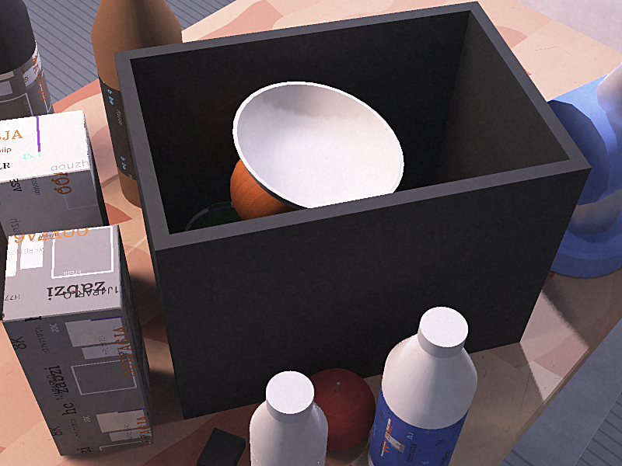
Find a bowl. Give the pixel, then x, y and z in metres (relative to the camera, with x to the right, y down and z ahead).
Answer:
[316, 145], at (0.004, -0.070, 0.673)

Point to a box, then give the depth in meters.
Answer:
[79, 337], 0.543 meters

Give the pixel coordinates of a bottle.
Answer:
[288, 425]

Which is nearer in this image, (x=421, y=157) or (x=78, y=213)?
(x=78, y=213)

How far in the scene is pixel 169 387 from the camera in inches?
27.69

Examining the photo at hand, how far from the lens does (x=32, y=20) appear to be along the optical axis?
2562 mm

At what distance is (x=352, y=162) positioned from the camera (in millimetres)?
670

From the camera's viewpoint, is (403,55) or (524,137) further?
(403,55)

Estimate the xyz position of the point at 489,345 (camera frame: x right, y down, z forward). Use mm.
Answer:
(156, 98, 733)

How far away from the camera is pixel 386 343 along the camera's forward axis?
681 millimetres

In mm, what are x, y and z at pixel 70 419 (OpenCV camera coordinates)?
(-177, 137, 619)

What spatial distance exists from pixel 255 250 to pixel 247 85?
0.19 meters

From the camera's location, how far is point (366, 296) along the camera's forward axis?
62.0 cm

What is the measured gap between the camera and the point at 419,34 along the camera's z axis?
0.69m

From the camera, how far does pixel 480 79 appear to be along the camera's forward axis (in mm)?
696

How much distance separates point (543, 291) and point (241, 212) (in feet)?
0.99

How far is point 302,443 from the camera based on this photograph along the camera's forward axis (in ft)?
1.76

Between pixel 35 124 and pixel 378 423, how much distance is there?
13.06 inches

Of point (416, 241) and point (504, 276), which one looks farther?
point (504, 276)

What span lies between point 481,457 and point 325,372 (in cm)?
14.5
